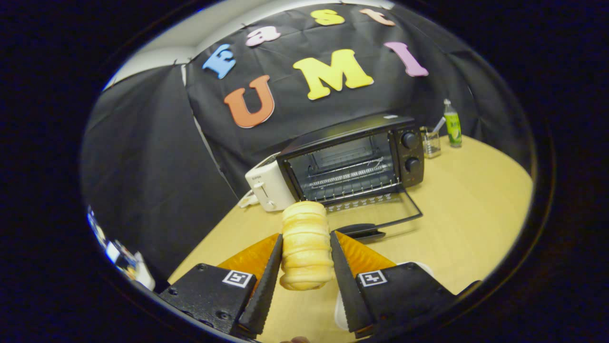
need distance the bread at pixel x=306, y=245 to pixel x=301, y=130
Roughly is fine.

25 inches

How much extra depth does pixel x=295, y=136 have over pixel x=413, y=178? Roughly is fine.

16 inches

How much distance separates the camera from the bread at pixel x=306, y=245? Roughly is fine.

5 inches

